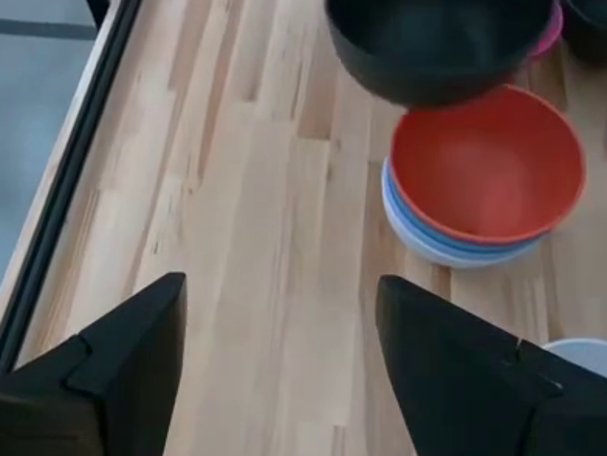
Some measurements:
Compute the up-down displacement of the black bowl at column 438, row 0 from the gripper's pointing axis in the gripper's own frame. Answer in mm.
up by 77
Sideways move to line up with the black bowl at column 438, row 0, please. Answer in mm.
right by 139
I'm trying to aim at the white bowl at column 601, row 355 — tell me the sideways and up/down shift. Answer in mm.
right by 268 / down by 182
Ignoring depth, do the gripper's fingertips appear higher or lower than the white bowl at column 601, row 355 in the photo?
higher
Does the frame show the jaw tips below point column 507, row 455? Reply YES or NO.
NO
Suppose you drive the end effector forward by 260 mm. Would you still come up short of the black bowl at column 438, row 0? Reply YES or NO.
YES
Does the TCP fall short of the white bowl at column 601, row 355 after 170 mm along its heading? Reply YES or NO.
YES
